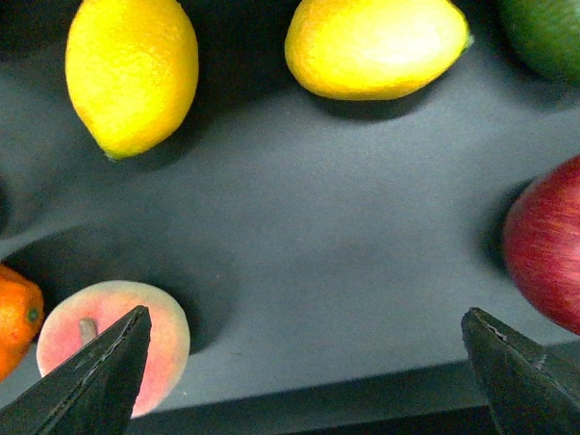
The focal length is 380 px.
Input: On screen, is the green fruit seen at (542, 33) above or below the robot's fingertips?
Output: In the picture, the green fruit seen at (542, 33) is above the robot's fingertips.
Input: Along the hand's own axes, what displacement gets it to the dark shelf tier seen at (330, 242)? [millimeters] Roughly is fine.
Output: Measured from the fingertips in the gripper's frame, the dark shelf tier seen at (330, 242) lies 26 mm to the right, 45 mm down and 115 mm forward.
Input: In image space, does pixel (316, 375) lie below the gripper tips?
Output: Yes.
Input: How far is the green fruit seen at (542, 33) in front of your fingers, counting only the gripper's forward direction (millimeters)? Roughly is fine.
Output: 104 mm forward.
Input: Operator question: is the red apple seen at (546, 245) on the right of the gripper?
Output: Yes.
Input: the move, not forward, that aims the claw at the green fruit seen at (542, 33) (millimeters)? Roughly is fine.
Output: The offset is 104 mm to the right and 63 mm up.
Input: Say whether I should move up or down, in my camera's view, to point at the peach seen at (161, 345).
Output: Down, toward the peach seen at (161, 345).
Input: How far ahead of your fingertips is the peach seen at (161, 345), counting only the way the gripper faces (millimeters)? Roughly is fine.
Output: That'd be 75 mm.
